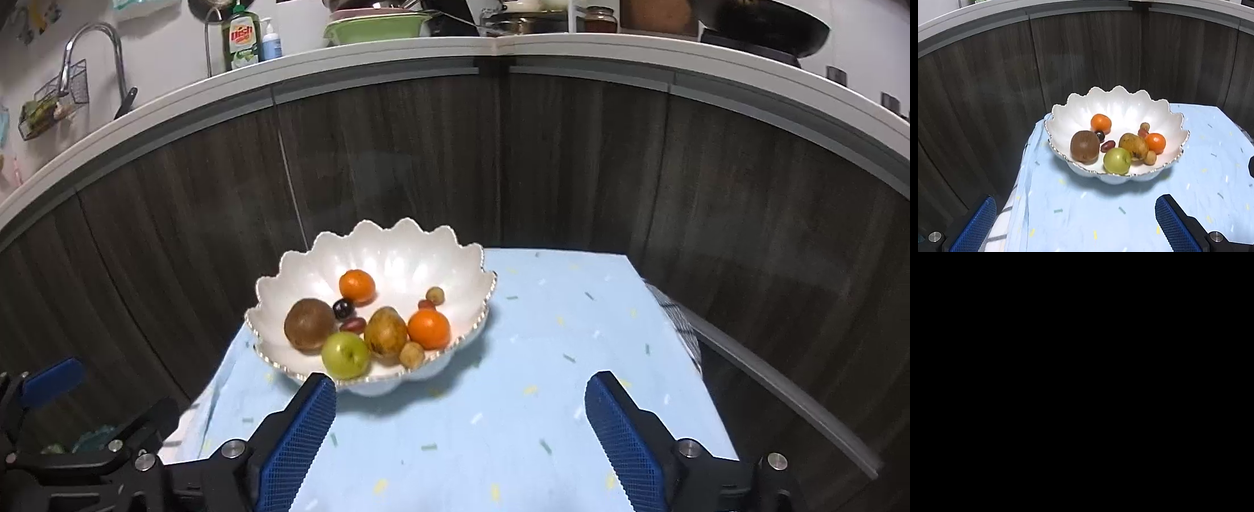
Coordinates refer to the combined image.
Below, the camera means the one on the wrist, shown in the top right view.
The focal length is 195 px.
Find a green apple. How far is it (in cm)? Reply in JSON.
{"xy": [1116, 160], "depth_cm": 31.5}
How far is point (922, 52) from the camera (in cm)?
31.7
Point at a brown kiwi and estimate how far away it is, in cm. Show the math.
Position in the image: (1085, 146)
Endpoints: (1069, 146), (1099, 147)
Span in pixels = sqrt((1099 - 1069)^2 + (147 - 146)^2) = 30 px
Real span: about 5.3 cm
Distance from the camera = focal length * real span / span in pixels = 195 * 5.3 / 30 = 34.5 cm
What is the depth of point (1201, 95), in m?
0.55
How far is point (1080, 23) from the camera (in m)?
0.51
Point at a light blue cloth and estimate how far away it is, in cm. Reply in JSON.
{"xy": [1109, 242], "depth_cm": 25.0}
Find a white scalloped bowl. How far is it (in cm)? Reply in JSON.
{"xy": [1119, 105], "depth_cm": 47.0}
